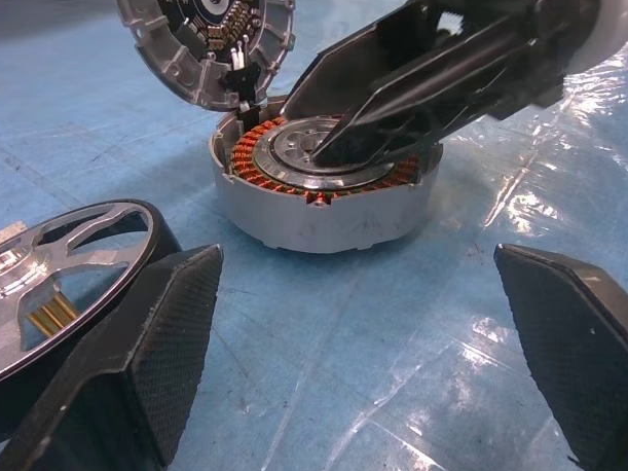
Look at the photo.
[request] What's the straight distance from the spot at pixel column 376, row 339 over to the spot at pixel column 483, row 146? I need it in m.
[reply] 0.15 m
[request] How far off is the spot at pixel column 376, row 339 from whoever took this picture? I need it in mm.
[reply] 130 mm
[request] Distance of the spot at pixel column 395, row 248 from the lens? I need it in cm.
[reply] 16 cm
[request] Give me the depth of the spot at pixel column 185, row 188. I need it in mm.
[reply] 194 mm
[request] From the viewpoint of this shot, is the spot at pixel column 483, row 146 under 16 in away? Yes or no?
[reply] yes
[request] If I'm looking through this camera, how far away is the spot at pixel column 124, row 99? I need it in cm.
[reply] 27 cm
